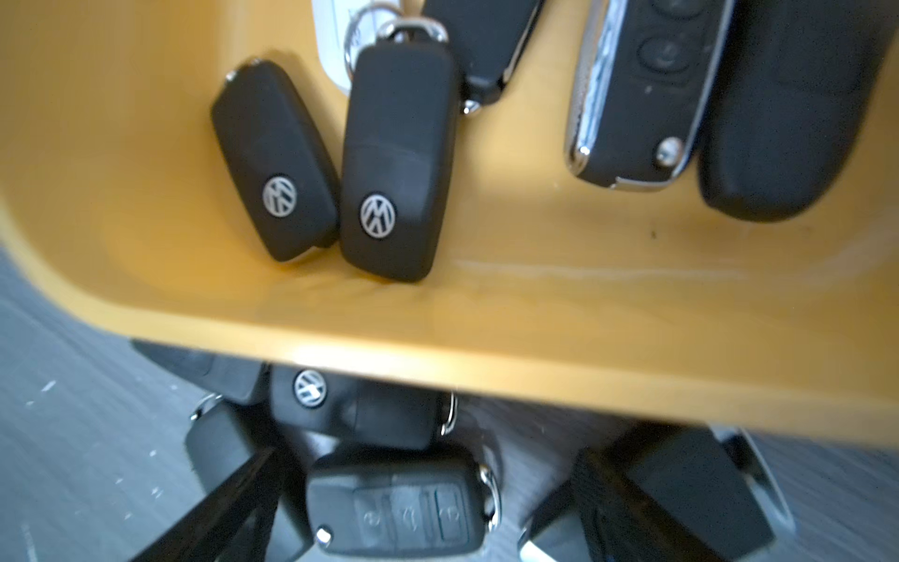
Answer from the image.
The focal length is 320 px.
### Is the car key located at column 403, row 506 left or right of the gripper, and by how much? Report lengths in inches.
0.5 inches to the left

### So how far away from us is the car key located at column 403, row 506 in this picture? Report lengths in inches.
About 4.0 inches

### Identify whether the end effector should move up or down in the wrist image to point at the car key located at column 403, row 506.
Down

